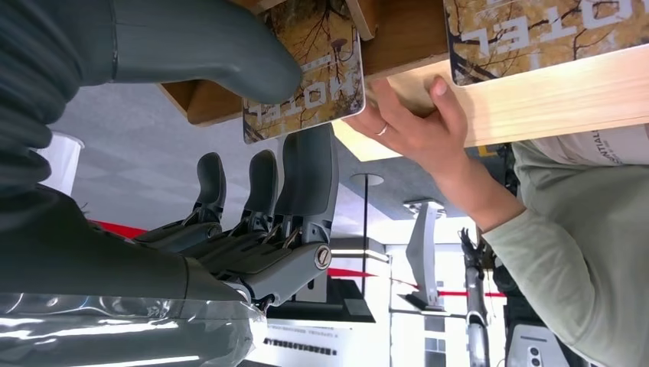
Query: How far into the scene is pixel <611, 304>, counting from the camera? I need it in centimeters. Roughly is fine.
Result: 51cm from the camera.
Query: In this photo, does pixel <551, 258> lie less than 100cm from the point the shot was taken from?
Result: yes
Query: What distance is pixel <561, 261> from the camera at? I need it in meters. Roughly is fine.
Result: Estimated at 0.49m.
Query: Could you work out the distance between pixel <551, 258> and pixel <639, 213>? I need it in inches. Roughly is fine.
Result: Roughly 8in.
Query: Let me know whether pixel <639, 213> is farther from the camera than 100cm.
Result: no
